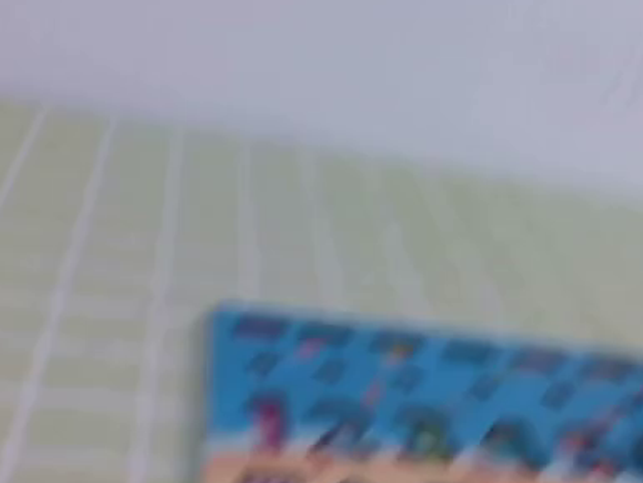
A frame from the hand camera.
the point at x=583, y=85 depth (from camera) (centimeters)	71.9
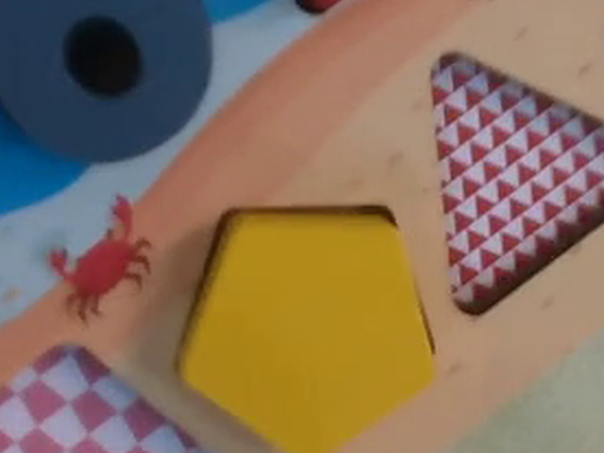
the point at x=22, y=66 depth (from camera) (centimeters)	16.2
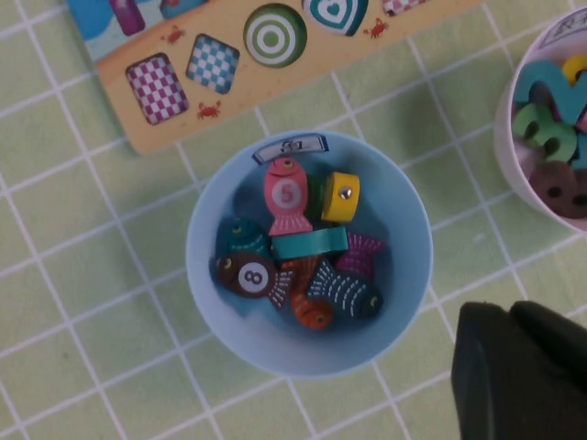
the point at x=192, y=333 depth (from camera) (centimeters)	35.8
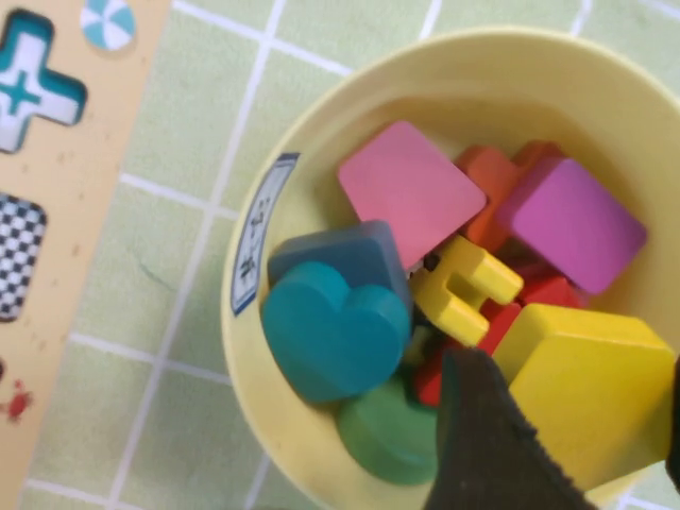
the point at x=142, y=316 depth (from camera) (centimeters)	18.7
